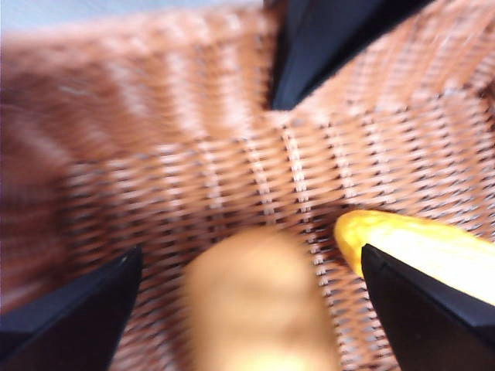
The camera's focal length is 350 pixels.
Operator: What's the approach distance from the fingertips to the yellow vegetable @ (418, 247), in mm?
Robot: 29 millimetres from the fingertips.
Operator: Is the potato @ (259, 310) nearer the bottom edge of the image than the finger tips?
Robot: Yes.
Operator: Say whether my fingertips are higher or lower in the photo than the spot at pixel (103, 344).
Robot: The fingertips are higher in the photo.
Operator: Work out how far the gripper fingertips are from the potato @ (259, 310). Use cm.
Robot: I estimate 2.1 centimetres.
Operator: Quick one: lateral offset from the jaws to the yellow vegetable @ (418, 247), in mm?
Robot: 77 millimetres right to line up with the yellow vegetable @ (418, 247).
